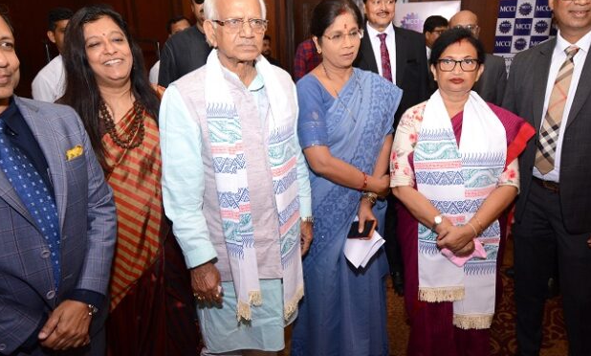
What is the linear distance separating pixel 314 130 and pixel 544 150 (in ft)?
3.26

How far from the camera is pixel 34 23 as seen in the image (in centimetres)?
532

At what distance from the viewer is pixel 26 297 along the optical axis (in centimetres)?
117

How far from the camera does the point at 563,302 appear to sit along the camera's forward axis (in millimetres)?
1933

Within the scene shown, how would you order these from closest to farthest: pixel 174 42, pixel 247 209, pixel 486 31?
pixel 247 209, pixel 174 42, pixel 486 31

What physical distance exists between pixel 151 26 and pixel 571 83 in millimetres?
5690

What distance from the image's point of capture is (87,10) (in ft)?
4.99

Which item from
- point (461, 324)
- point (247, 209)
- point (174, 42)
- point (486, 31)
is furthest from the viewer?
point (486, 31)

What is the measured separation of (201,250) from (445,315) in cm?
109

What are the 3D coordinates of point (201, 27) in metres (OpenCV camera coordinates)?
(-0.62, -0.99, 2.65)

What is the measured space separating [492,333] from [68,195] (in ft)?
7.74

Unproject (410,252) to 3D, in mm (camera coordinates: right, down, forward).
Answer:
(503, 324, 1836)

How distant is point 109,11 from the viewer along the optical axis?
1569 mm

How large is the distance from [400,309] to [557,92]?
1.58 metres

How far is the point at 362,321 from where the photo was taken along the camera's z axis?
188cm

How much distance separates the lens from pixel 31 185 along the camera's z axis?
116 centimetres

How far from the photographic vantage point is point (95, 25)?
1.51m

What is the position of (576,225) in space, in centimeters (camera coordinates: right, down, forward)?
(117, 20, 178)

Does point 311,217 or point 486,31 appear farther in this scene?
point 486,31

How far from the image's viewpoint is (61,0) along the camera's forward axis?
5757 millimetres

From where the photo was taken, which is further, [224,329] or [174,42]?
[174,42]

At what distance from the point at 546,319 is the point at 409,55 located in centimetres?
185

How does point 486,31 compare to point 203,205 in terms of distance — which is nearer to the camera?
point 203,205
